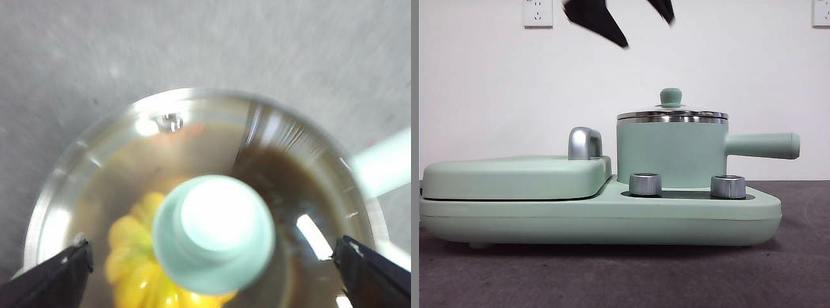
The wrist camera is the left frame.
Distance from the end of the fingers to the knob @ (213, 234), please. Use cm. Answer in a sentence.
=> The knob @ (213, 234) sits 0.5cm from the gripper's fingertips.
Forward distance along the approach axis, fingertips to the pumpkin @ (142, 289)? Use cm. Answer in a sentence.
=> The forward distance from the fingertips along the tool axis to the pumpkin @ (142, 289) is 4.9cm.
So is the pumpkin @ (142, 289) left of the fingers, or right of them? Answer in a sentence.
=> The pumpkin @ (142, 289) is positioned to the gripper's left.
